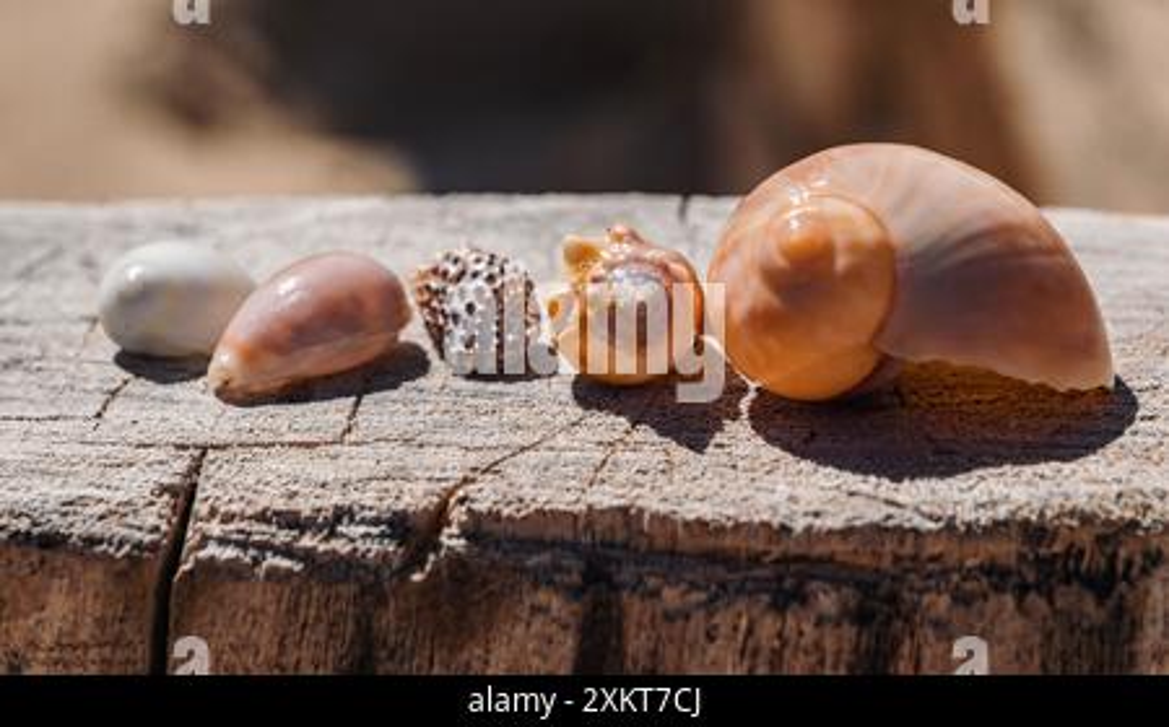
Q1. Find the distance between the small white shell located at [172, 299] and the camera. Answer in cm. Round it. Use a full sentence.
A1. The range from the camera to the small white shell located at [172, 299] is 35 cm.

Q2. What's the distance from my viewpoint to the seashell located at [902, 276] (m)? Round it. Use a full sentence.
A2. The camera sees the seashell located at [902, 276] at a depth of 0.31 m.

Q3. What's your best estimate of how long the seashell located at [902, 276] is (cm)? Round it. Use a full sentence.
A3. Physically, the seashell located at [902, 276] is about 5 cm in length.

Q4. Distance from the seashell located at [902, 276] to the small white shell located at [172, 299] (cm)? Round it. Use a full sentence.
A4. A string stretched from the small white shell located at [172, 299] to the seashell located at [902, 276] would measure 11 cm.

